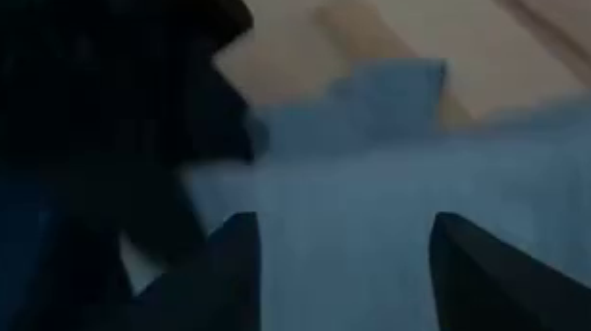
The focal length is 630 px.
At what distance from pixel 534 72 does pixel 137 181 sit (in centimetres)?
17.2

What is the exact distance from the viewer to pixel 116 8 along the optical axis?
0.194 meters

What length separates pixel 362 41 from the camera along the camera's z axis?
314mm

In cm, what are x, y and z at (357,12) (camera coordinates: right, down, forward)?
(3.2, -8.1, 32.8)

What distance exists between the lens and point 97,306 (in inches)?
10.78

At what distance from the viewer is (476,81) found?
27.2cm

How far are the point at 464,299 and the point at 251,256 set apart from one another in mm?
31

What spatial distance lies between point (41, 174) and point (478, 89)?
180mm

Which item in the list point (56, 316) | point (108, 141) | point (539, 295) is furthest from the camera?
point (56, 316)

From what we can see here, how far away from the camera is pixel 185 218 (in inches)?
7.71

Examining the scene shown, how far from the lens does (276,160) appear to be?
29.0cm

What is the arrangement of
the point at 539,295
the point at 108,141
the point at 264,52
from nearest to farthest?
the point at 539,295
the point at 108,141
the point at 264,52

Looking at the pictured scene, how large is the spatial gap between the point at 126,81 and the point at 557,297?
0.448 feet

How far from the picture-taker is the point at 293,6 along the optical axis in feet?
1.154

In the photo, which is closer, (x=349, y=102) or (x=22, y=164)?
(x=22, y=164)

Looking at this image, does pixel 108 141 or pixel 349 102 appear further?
pixel 349 102

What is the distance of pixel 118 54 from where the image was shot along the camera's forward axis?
0.178 metres

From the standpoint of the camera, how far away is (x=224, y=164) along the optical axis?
227mm

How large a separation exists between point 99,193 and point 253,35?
0.610 ft

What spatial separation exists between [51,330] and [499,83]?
0.216 meters

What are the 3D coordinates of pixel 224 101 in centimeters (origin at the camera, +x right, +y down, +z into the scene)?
(-2.7, -2.5, 23.7)

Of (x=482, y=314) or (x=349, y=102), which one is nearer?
(x=482, y=314)

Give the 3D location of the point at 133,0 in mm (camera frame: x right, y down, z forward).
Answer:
(-53, -54, 203)
